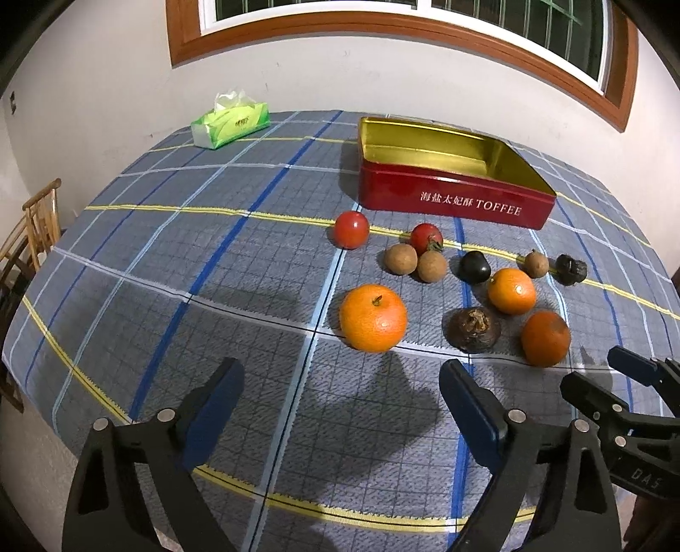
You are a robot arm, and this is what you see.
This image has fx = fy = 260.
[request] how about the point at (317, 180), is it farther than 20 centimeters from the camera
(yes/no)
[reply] yes
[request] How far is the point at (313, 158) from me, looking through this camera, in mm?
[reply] 329 millimeters
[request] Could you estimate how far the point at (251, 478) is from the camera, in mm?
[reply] 108 millimeters
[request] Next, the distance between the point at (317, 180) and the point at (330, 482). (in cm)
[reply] 28.9 centimeters
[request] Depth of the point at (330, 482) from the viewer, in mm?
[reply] 110 millimeters
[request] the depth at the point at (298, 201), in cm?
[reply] 25.9 centimeters
